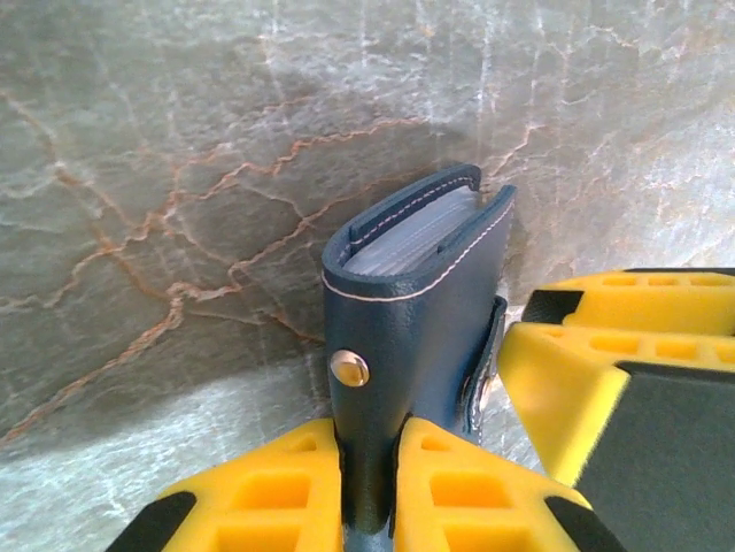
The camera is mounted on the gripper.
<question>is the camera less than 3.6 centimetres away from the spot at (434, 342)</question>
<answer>no</answer>
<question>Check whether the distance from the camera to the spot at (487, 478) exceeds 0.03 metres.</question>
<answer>yes</answer>
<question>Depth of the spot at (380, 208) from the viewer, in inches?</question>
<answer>3.7 inches</answer>
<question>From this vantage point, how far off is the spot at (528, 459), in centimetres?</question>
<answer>23.3 centimetres</answer>
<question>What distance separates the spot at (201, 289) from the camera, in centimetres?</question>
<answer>9.0 centimetres</answer>
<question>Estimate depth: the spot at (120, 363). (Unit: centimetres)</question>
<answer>8.5 centimetres</answer>
